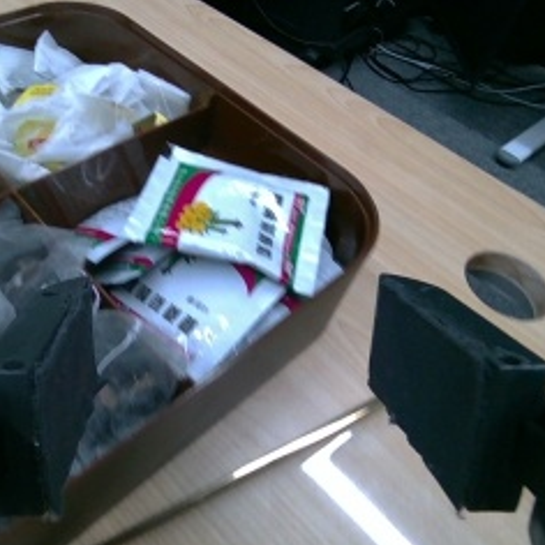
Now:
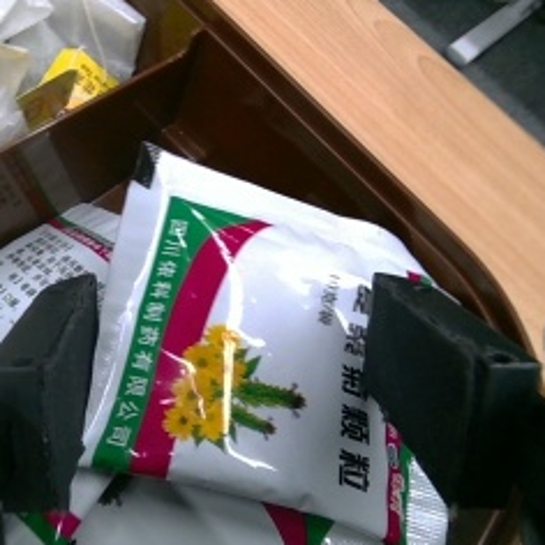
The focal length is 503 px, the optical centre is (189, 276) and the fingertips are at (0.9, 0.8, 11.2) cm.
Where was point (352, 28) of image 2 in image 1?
[330, 106]
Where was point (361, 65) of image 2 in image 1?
[336, 124]
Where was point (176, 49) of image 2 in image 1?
[202, 103]
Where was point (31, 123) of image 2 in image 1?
[133, 136]
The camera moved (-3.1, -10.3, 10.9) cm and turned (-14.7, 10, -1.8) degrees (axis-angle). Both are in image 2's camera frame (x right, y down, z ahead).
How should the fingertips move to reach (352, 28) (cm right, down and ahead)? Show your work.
Same point in image 1: (330, 106)
Lens distortion: small
With the camera's turn undone = (330, 106) rotated by (14.7, -10, 1.8) degrees = (258, -42)
Disparity in x = 258 - 352 = -94 px
Pixels from centre = 258 - 189 = 69 px
Depth = (focal length · move right - pixels from centre · move ahead) / disparity = (503 · (-3.1) - 69 · 10.9) / (-94) = (-1559.3 - 752.1) / (-94) = -2311.4 / (-94) = 24.6 cm
Right of the camera = (x - centre x) · depth / focal length = (352 - 189) · 24.6 / 503 = 8.0 cm
Down from the camera = (y - centre y) · depth / focal length = (28 - 276) · 24.6 / 503 = -12.1 cm
From the fingertips = (right, down, depth) - fingertips = (8.0, -12.1, 24.6) - (0.9, 0.8, 11.2) = (7.1, -12.9, 13.4) cm
Between the fingers? no
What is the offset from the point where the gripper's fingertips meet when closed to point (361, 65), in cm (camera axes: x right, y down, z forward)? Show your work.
Same point in image 1: (336, 124)
Lens distortion: small
With the camera's turn undone = (336, 124) rotated by (14.7, -10, 1.8) degrees = (263, -19)
Disparity in x = 263 - 361 = -98 px
Pixels from centre = 263 - 189 = 74 px
Depth = (focal length · move right - pixels from centre · move ahead) / disparity = (503 · (-3.1) - 74 · 10.9) / (-98) = (-1559.3 - 806.6) / (-98) = -2365.9 / (-98) = 24.1 cm
Right of the camera = (x - centre x) · depth / focal length = (361 - 189) · 24.1 / 503 = 8.2 cm
Down from the camera = (y - centre y) · depth / focal length = (65 - 276) · 24.1 / 503 = -10.1 cm
From the fingertips = (right, down, depth) - fingertips = (8.2, -10.1, 24.1) - (0.9, 0.8, 11.2) = (7.3, -10.9, 12.9) cm
Between the fingers? no
